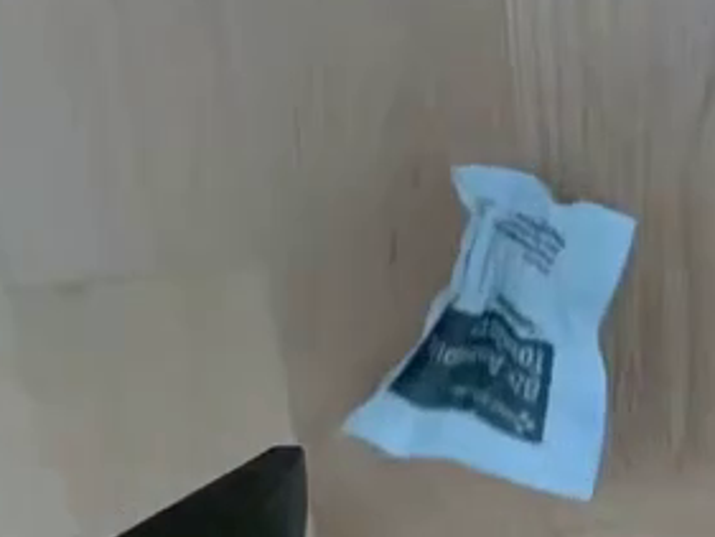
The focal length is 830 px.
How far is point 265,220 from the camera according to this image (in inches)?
5.74

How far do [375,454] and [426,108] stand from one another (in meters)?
0.06

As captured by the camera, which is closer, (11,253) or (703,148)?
(703,148)

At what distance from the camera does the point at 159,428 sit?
0.515ft

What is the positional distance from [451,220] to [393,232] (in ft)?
0.03

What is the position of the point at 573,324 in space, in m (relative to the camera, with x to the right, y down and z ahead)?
(0.036, 0.009, 0.133)

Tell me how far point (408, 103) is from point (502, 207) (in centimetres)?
2.3

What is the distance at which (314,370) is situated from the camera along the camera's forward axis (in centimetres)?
14.9

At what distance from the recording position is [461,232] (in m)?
0.14

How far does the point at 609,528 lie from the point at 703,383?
33 millimetres

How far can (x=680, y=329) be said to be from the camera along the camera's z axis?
0.448 feet

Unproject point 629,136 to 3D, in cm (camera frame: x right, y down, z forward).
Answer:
(4.4, -2.2, 13.2)

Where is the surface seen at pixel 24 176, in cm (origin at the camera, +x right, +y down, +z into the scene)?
(-5.7, -1.6, 15.2)

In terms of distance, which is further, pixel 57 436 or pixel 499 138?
pixel 57 436

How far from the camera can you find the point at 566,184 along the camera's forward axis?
0.14 m

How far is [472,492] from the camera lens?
0.490ft

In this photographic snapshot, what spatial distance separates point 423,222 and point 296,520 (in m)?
0.06

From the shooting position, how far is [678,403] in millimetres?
139

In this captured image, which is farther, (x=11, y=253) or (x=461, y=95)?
(x=11, y=253)

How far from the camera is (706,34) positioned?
0.13 metres

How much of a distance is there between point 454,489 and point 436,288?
0.126 ft
